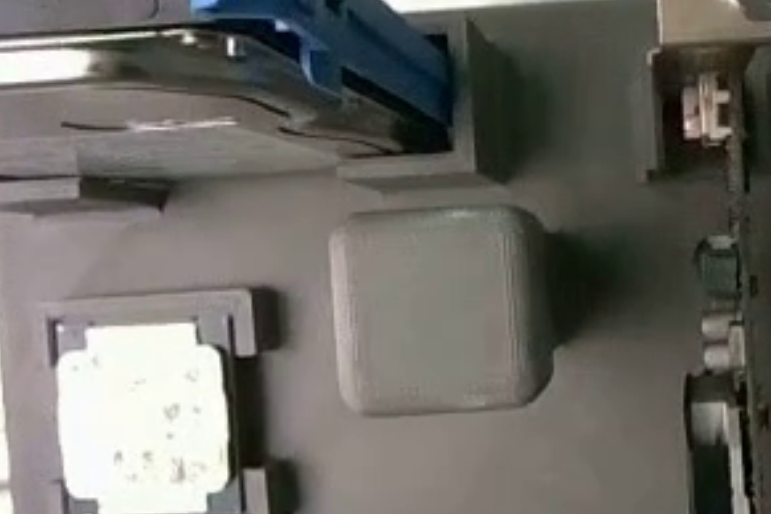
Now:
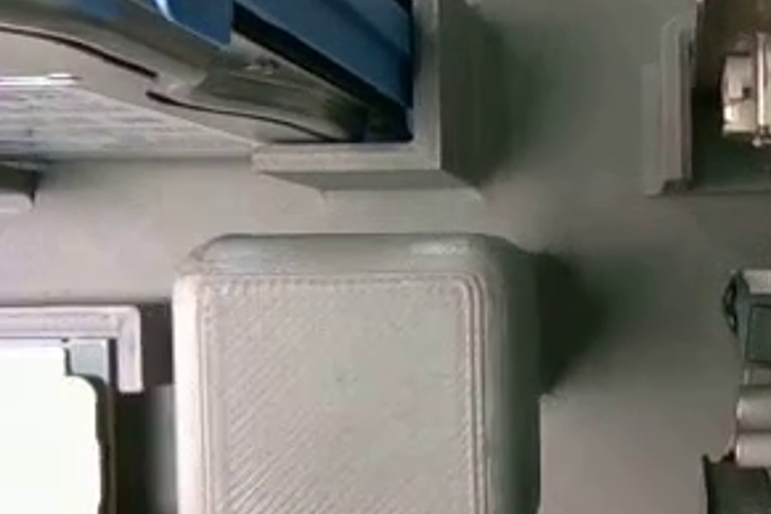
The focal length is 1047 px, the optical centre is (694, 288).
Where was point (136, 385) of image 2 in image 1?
[250, 350]
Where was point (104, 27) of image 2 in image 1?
[264, 89]
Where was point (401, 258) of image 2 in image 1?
[460, 217]
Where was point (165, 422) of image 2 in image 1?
[272, 380]
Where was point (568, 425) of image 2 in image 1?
[584, 368]
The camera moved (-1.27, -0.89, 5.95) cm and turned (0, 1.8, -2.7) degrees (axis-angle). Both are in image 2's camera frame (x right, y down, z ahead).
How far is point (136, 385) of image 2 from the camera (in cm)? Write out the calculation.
In image 1: (250, 350)
Lens distortion: small
With the camera's turn undone = (250, 350) rotated by (0, -1.8, 2.7) degrees = (208, 329)
Parallax in x = 208 - 136 = 72 px
Pixels from centre = 208 - 694 = -486 px
Depth = (focal length * move right - pixels from centre * move ahead) / parallax = (1047 * (-1.27) - (-486) * 5.95) / 72 = (-1329.69 - (-2891.7)) / 72 = 1562.01 / 72 = 21.7 cm
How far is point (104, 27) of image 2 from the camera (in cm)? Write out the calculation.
In image 1: (264, 89)
Lens distortion: small
With the camera's turn undone = (264, 89) rotated by (0, -1.8, 2.7) degrees = (235, 65)
Parallax in x = 235 - 104 = 131 px
Pixels from centre = 235 - 694 = -459 px
Depth = (focal length * move right - pixels from centre * move ahead) / parallax = (1047 * (-1.27) - (-459) * 5.95) / 131 = (-1329.69 - (-2731.05)) / 131 = 1401.36 / 131 = 10.7 cm
